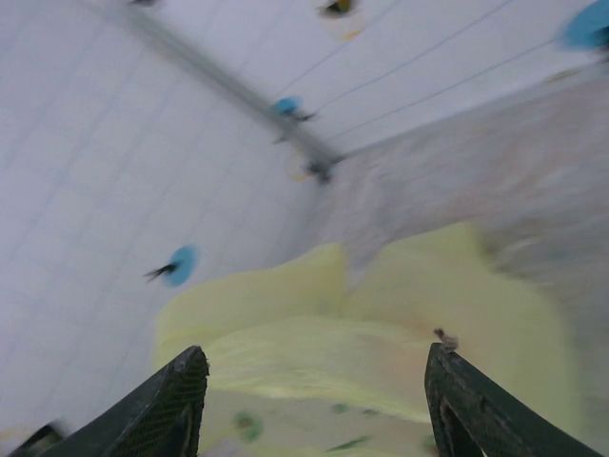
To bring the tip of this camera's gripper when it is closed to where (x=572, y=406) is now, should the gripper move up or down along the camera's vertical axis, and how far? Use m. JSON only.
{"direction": "down", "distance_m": 0.098}

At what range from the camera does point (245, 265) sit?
0.80m

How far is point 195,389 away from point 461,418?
64mm

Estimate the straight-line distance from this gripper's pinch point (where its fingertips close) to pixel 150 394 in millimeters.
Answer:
40

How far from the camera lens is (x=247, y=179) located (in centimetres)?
80.9

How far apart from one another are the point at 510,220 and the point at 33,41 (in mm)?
786

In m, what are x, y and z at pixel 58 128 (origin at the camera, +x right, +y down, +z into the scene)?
(-0.434, -0.176, 0.641)

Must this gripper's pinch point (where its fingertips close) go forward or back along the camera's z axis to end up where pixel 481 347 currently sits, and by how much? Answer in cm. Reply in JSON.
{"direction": "forward", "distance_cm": 22.6}

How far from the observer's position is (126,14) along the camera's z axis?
2.244 ft

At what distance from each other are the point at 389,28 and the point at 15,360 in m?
0.77

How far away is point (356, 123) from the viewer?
74.8 cm

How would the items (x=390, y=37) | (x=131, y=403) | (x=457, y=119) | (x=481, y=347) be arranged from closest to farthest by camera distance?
1. (x=131, y=403)
2. (x=481, y=347)
3. (x=390, y=37)
4. (x=457, y=119)

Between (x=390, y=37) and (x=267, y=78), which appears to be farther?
(x=267, y=78)

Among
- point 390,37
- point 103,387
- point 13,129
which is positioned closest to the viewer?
point 390,37

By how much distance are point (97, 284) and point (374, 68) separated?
1.986 ft

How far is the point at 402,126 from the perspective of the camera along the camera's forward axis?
0.70 metres

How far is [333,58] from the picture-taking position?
61.0 centimetres

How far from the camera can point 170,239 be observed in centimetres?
72.8

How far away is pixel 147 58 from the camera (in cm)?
71.4

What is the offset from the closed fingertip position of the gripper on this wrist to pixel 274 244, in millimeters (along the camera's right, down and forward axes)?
(-77, -1, 740)

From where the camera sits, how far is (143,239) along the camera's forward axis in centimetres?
70.4

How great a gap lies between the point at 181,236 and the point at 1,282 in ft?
0.96

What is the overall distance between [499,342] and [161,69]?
28.92 inches

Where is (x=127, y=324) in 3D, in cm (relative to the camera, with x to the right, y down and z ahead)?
(-33.4, 17.6, 68.6)

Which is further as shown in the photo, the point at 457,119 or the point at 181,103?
the point at 181,103

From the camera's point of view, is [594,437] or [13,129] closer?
[594,437]

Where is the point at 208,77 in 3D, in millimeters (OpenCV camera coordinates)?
(-202, -308, 754)
